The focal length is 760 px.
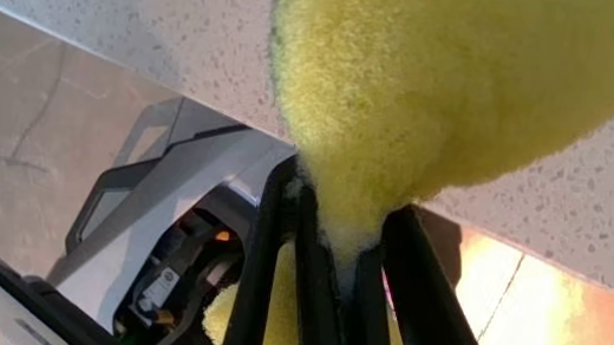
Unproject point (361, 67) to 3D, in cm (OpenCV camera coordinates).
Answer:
(0.6, -1.3, 9.4)

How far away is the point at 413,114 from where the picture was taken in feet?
0.310

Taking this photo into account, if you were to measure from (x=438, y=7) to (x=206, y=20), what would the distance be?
0.277 metres

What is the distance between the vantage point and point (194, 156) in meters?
1.056

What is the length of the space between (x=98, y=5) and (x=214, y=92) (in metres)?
0.075

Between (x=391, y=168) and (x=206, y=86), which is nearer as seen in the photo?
(x=391, y=168)

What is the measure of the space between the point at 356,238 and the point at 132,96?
1.300 meters

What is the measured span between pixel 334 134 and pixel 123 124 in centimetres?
131.0

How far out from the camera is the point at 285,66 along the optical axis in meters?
0.101

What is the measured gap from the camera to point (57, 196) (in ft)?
4.629

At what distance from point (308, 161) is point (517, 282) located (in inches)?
45.30

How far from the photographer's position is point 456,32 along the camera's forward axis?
9.4 centimetres

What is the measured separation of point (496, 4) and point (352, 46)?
1.8cm

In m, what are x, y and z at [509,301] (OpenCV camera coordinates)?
(0.312, 0.201, 1.194)

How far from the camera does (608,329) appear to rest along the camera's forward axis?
1.154m

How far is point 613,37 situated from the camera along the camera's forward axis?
10.2cm

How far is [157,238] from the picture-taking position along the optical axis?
3.546 feet

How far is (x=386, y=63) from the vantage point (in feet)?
0.308

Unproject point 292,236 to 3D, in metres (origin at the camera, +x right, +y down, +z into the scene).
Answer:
(-0.002, 0.009, 0.106)
